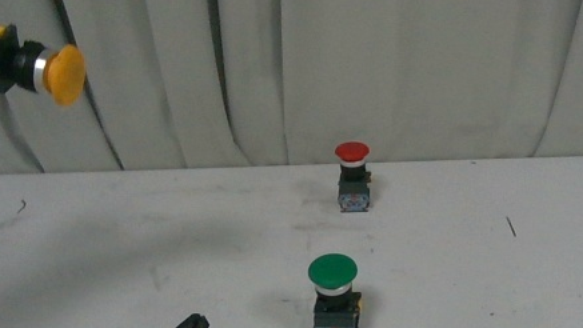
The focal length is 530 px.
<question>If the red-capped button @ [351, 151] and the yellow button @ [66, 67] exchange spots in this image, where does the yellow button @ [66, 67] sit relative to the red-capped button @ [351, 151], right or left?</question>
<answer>right</answer>
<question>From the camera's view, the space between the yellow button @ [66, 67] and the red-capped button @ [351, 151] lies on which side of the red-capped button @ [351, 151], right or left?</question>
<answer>left</answer>
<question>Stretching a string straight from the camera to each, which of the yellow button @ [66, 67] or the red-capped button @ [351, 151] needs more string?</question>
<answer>the red-capped button</answer>
